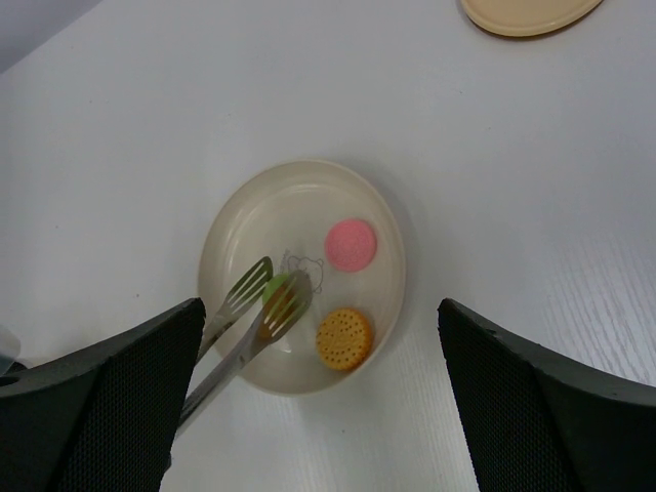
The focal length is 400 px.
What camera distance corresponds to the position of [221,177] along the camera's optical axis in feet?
1.362

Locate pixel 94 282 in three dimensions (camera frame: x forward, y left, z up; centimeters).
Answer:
(47.3, 27.7, -3.9)

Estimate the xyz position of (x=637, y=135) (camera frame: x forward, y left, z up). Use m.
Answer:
(0.267, -0.208, 0.076)

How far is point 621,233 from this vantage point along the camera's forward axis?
10.29 inches

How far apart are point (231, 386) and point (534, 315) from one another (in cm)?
26.3

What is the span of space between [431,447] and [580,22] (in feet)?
1.086

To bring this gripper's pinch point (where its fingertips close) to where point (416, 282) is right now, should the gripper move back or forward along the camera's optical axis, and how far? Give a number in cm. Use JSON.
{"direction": "forward", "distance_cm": 16.4}

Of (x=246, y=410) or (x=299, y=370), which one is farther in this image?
(x=246, y=410)

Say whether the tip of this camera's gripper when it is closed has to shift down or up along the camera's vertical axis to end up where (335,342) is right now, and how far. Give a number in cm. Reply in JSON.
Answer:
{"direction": "down", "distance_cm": 5.2}

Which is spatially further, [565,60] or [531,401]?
[565,60]

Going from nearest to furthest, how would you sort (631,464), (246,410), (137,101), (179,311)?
(631,464) < (179,311) < (246,410) < (137,101)

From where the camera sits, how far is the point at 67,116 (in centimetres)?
55.6

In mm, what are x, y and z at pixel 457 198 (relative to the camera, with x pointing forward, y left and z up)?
(311, -101, 40)

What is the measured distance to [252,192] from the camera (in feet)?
1.206

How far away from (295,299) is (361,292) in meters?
0.058

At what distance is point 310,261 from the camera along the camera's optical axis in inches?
13.70

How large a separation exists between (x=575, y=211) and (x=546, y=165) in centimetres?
3.9

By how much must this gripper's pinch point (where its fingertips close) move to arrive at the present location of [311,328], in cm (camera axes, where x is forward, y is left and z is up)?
(19.0, 1.0, -4.6)

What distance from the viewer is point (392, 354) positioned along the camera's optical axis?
0.312 metres

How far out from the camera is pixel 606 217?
0.267 meters

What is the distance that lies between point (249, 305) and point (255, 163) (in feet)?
0.462

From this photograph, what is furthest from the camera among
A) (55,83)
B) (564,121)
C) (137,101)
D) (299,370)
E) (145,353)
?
(55,83)

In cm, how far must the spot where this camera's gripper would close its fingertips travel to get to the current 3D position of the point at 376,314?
17.2

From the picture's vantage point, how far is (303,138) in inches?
14.96

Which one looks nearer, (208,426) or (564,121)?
(564,121)

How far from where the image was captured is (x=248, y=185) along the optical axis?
1.195 ft

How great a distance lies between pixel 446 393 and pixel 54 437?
0.885ft
